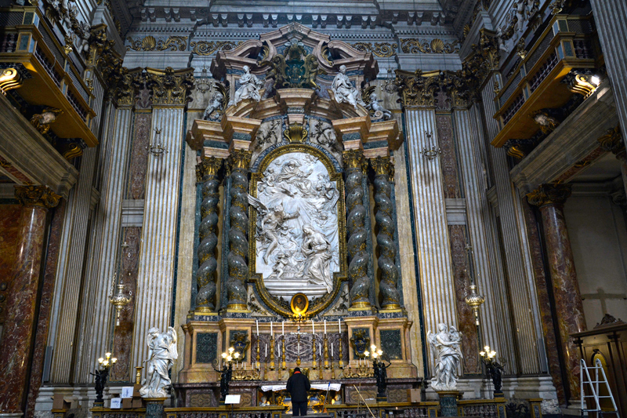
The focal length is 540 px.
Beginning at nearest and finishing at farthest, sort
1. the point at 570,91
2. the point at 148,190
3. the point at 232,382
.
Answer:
the point at 570,91
the point at 232,382
the point at 148,190

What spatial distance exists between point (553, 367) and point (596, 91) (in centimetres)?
530

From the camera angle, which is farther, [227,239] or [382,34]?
[382,34]

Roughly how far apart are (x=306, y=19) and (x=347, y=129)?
421cm

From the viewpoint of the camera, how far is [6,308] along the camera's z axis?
33.4 ft

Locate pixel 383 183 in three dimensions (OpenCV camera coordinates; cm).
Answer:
(177, -65, 1353)

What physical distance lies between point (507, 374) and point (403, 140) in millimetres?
6382

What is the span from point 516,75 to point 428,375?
6.90 metres

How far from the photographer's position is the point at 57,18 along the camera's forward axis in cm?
1132

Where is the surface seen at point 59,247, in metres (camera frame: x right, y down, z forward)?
(-5.35, 0.81, 11.27)

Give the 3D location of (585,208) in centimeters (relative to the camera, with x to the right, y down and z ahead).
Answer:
(631, -2, 1242)

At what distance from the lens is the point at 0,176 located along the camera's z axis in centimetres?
1107

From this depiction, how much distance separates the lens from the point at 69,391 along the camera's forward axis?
10.9m

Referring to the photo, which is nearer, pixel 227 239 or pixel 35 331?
pixel 35 331

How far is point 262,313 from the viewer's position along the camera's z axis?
12750mm

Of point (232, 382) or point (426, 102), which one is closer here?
point (232, 382)

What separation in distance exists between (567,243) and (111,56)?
1148 centimetres

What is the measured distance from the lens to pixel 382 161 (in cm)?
1381

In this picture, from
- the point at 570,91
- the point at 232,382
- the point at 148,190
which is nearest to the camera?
the point at 570,91

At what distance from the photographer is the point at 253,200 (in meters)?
13.5

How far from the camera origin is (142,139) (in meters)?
14.1

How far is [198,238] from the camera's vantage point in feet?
43.4

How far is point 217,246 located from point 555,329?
780cm
